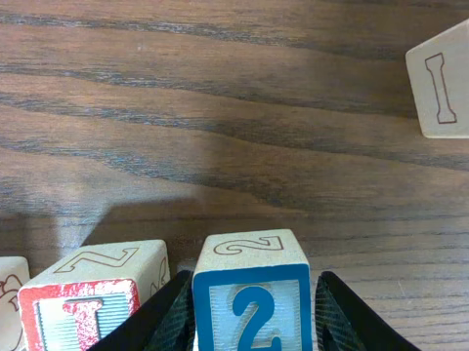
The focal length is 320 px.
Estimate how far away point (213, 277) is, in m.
0.079
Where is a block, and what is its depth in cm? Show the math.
Location: (252, 272)
Endpoints: (194, 293), (310, 289)
Size in the image = √((310 - 194)² + (293 - 289)²) = 116 px
True size ≈ 2.9 cm
Distance = focal length · true size / size in the image = 320 · 2.9 / 116 = 8.0 cm
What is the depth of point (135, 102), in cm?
10.3
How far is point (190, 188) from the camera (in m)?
0.106
